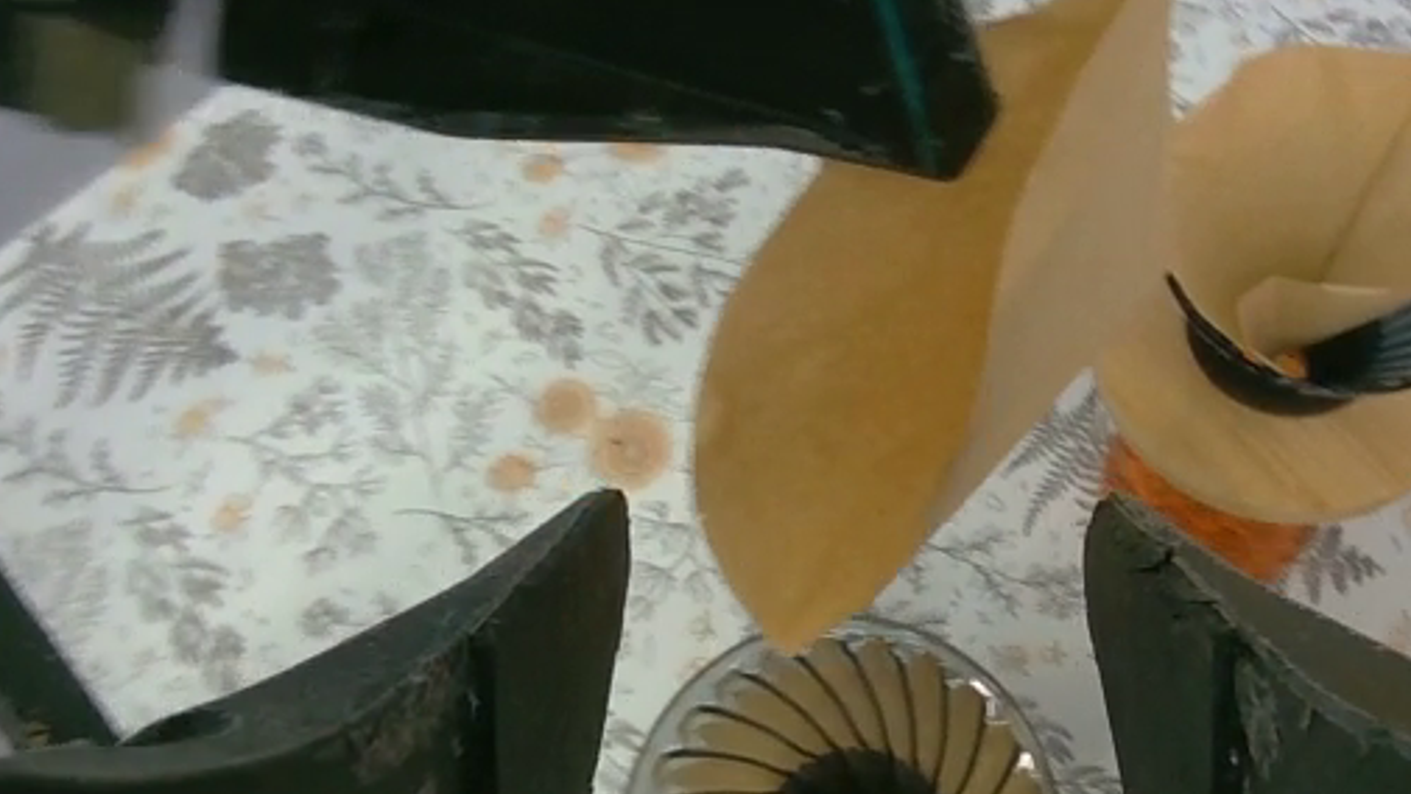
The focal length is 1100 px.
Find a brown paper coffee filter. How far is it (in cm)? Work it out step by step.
Pixel: (909, 320)
Edge pixels: (707, 534), (1169, 40)
Size in the image = √((1169 - 707)² + (534 - 40)²) = 676 px
Actual size ≈ 9.8 cm
Depth = focal length × actual size / size in the image = 1100 × 9.8 / 676 = 15.9 cm
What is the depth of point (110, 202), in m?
0.586
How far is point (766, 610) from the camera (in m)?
0.169
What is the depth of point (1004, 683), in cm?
43.8
